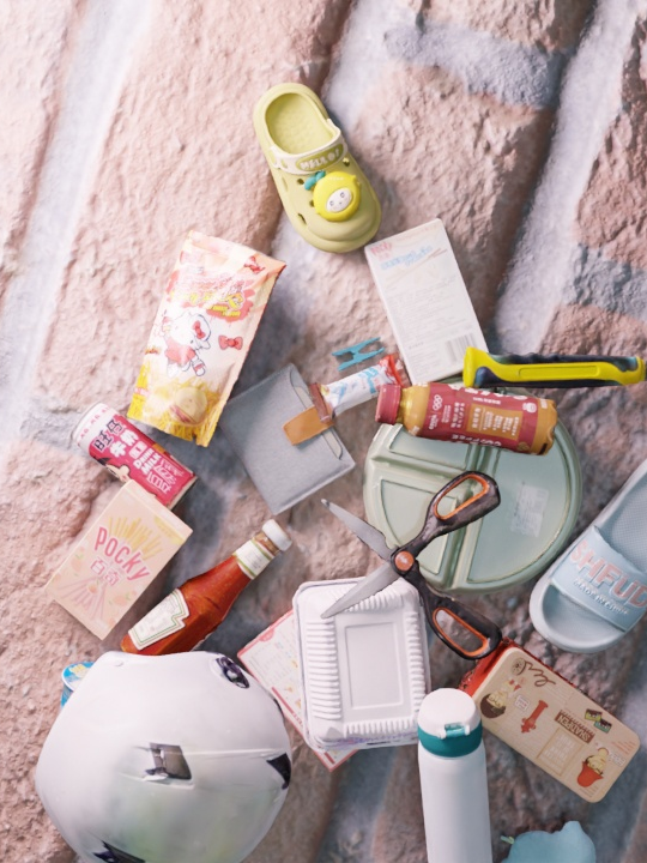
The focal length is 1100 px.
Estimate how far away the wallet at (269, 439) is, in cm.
114.5
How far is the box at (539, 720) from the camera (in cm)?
112.1
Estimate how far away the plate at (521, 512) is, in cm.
114.2
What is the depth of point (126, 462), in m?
1.115
